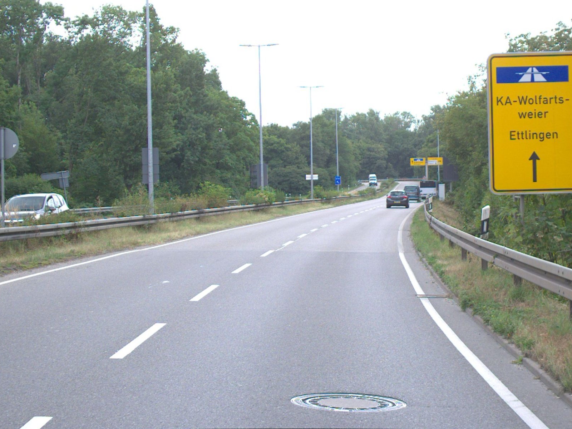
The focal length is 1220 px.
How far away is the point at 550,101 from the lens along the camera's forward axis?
19.7 m

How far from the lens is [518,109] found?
19741 millimetres

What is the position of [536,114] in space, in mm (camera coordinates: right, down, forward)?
(4033, -1607, 19725)

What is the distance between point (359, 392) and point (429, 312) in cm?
704

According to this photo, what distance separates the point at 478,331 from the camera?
14.4 meters

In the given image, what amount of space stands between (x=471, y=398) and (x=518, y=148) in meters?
10.8

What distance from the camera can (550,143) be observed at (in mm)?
19683

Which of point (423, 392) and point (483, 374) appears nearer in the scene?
point (423, 392)

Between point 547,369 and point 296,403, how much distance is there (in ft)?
8.59

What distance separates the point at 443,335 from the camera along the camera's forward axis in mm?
13933

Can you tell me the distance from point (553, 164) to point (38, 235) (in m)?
13.8

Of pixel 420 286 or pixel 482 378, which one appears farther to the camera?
pixel 420 286

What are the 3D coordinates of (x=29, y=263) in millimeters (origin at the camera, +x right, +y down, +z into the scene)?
(-4985, 939, 23812)

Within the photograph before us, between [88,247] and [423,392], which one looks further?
[88,247]

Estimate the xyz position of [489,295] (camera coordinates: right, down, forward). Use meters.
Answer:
(2.72, 1.08, 16.35)

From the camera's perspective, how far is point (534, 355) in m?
11.3

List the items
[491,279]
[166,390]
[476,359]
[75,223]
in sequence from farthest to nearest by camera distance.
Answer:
[75,223], [491,279], [476,359], [166,390]

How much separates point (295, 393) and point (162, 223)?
3352 centimetres

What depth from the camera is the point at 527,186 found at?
19.7 metres

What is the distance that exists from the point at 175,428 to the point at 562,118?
1301 cm

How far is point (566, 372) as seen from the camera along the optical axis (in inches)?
391

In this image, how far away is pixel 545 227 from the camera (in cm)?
4131

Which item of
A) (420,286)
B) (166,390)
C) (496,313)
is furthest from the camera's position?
(420,286)
